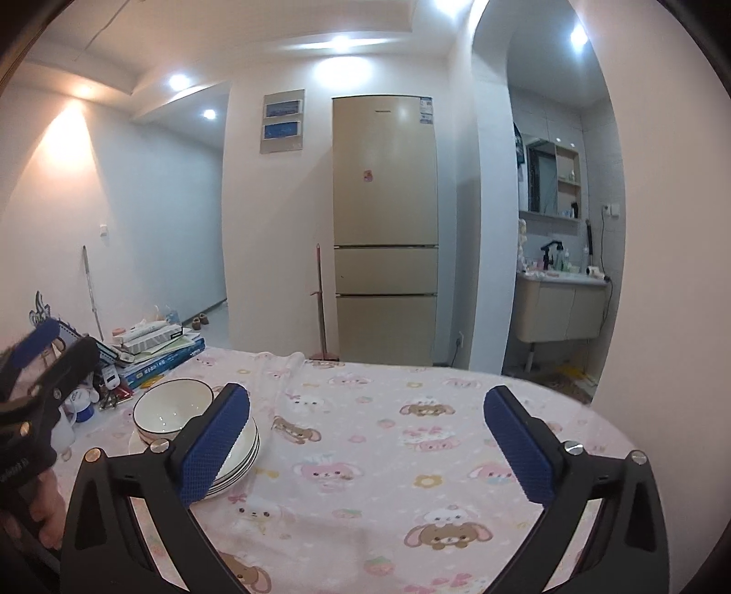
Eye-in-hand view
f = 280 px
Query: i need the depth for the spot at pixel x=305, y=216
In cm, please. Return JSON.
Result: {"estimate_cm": 179}
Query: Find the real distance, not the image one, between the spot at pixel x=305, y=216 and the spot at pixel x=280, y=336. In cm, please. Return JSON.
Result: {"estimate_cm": 88}
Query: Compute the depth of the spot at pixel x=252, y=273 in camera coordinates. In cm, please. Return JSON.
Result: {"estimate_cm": 190}
